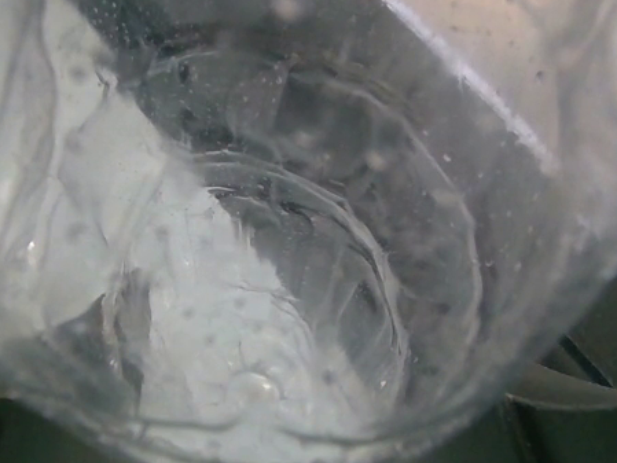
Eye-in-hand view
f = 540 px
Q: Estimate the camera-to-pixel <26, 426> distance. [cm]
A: Approximately 6.9 cm.
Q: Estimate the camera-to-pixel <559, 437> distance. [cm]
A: Approximately 5.5 cm.
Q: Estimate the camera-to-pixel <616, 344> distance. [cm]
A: Approximately 27.2 cm.
